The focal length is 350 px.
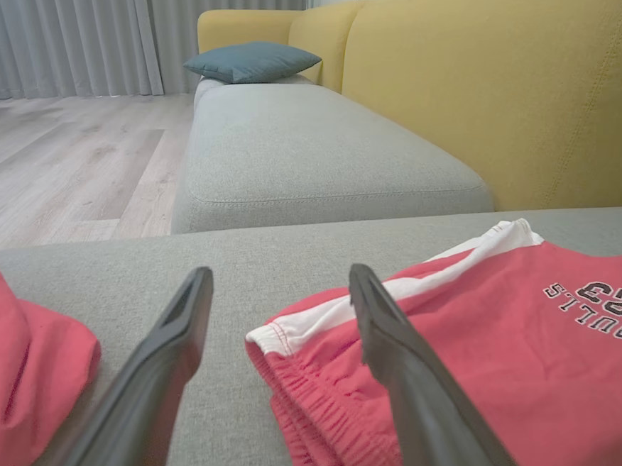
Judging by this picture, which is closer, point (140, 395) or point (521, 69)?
point (140, 395)

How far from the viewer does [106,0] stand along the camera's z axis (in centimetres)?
284.0

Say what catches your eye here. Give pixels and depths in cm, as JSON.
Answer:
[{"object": "teal pillow", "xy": [250, 62], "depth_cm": 150.4}, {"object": "wooden floor", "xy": [3, 168], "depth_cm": 147.9}, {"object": "shorts", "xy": [535, 359], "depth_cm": 20.2}]

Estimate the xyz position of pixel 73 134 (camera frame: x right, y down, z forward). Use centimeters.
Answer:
(-145.9, -61.2, 201.1)

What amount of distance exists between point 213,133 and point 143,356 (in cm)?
76.6

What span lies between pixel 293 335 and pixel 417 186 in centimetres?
48.3

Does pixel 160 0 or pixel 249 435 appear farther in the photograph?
pixel 160 0

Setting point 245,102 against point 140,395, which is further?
point 245,102

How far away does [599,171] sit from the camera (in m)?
0.581

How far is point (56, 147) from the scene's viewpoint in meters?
1.776

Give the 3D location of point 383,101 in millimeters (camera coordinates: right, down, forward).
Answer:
(228, -415, 1134)

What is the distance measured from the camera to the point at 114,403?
0.190 feet

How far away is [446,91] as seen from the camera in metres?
0.830

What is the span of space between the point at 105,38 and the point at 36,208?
258.5cm

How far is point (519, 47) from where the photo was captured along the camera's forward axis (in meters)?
0.635

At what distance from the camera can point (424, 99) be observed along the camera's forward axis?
35.93 inches

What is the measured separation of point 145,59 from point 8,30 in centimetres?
116.7

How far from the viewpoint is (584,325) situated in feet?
0.752
